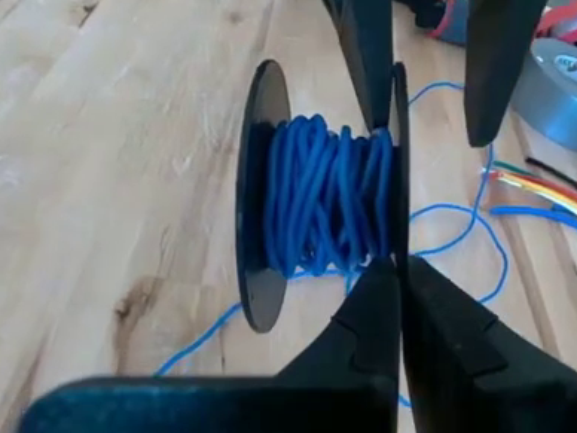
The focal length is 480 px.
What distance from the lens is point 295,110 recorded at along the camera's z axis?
373 millimetres

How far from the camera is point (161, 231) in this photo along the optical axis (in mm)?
276

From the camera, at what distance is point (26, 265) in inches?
9.71

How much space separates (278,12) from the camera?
0.460 m

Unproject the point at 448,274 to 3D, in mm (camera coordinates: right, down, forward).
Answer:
(106, 38, 307)

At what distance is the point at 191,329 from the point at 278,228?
139mm

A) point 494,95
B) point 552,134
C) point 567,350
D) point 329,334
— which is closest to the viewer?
point 329,334

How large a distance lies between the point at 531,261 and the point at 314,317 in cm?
18.1

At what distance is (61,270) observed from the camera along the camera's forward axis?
0.249m

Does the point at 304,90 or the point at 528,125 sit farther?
the point at 528,125

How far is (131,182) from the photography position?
29.2 cm

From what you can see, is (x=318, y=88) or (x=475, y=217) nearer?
(x=475, y=217)

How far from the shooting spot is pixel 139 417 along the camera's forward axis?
3.6 centimetres

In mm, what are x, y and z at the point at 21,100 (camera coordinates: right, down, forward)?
(-159, -71, 310)

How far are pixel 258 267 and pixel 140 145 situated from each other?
0.212 meters

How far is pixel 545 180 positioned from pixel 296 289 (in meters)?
0.251

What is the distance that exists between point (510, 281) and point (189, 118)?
0.249 meters

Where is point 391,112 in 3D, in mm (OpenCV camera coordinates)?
(28, -28, 126)

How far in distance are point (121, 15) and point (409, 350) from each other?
384 millimetres

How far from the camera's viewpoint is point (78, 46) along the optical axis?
1.163 ft

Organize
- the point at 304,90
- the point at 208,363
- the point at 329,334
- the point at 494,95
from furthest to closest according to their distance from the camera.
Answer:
the point at 304,90
the point at 208,363
the point at 494,95
the point at 329,334

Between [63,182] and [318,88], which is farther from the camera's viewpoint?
[318,88]

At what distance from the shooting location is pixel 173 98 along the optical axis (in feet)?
1.134
